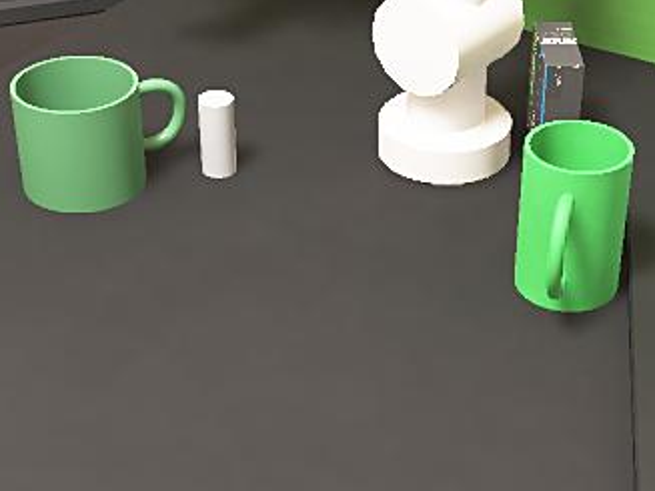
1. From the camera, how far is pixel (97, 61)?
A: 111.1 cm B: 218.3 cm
A
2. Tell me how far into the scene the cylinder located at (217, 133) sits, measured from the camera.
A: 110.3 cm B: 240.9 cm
A
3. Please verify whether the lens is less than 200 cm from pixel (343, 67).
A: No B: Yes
B
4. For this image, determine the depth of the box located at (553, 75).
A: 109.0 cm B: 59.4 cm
A
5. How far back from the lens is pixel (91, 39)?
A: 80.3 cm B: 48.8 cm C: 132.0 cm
C
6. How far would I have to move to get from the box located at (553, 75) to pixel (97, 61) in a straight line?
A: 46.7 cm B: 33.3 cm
B
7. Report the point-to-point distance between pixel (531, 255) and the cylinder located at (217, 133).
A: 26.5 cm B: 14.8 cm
A
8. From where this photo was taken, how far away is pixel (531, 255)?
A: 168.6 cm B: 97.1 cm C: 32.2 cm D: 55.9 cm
B
